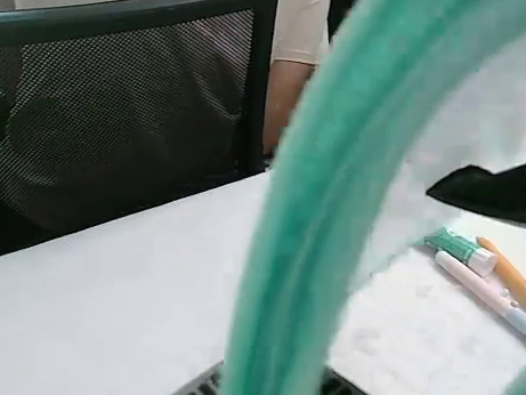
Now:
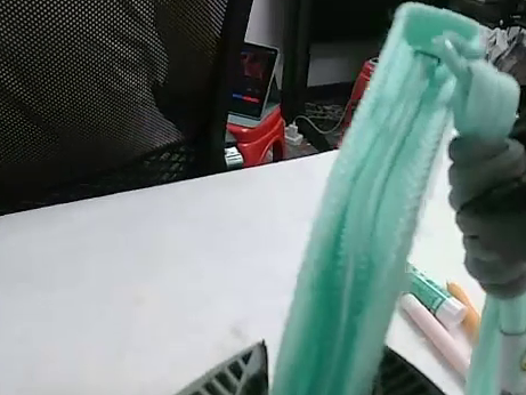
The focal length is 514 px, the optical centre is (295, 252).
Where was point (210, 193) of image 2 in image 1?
[254, 196]
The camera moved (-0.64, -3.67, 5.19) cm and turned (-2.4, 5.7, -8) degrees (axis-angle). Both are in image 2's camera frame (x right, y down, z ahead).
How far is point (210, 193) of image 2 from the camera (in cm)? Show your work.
Same point in image 1: (254, 196)
Lens distortion: small
With the camera's turn undone = (254, 196) rotated by (2.4, -5.7, 8) degrees = (212, 164)
Disparity in y = 164 - 193 = -29 px
Pixels from centre = 164 - 252 = -88 px
Depth = (focal length × move down - pixels from centre × move ahead) / disparity = (514 × (-3.67) - (-88) × 5.19) / (-29) = (-1886.38 - (-456.72)) / (-29) = -1429.66 / (-29) = 49.3 cm
